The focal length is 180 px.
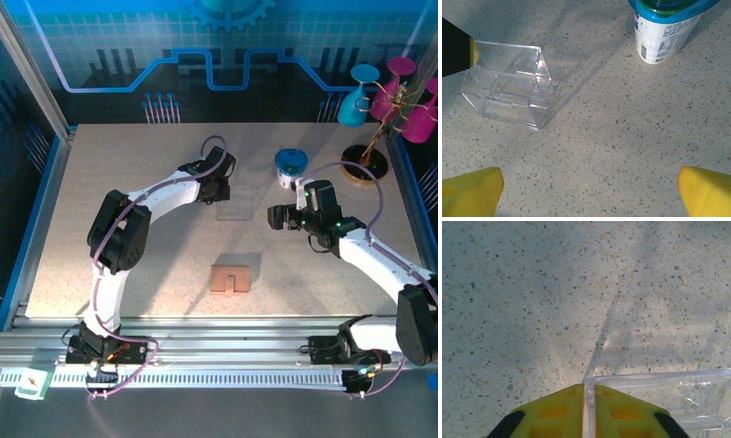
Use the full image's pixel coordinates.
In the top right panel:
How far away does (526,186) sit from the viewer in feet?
0.695

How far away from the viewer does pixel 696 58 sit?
0.227 metres

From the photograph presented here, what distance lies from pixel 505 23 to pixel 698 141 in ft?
1.164

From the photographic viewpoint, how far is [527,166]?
0.220 metres

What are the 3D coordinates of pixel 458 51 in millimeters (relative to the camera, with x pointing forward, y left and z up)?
(184, 135, 62)

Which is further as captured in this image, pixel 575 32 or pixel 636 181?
pixel 575 32

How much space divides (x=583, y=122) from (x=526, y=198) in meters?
0.113

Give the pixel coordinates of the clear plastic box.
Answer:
[510,90]

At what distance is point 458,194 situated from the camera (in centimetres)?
6.5

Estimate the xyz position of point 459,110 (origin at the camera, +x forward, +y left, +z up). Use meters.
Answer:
(0.269, 0.197, 0.000)

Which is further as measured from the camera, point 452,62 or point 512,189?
point 512,189

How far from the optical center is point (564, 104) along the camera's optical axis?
24.0 centimetres

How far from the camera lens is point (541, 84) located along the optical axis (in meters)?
0.256

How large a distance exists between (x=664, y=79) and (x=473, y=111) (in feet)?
0.911

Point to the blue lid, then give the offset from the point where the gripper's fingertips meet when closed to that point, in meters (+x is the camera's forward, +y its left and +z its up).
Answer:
(663, 18), offset (0.053, -0.062, 0.111)

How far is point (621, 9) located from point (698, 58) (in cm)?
14.0

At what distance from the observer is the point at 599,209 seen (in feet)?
0.623

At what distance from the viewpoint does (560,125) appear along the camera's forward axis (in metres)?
0.231

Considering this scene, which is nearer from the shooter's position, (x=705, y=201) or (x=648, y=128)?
(x=705, y=201)
